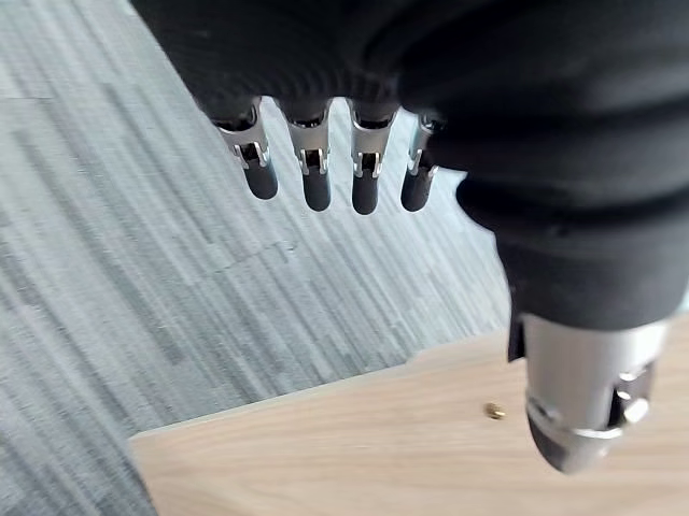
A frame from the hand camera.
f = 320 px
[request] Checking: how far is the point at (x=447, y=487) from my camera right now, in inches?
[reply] 6.5 in.
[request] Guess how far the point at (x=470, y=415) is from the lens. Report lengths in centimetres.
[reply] 15.0 cm.
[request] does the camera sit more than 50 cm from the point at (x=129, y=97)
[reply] Yes.
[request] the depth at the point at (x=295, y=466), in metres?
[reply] 0.235 m.
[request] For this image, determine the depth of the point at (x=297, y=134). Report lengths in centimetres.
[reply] 13.9 cm.
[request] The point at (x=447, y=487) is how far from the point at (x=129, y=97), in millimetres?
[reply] 973 mm.
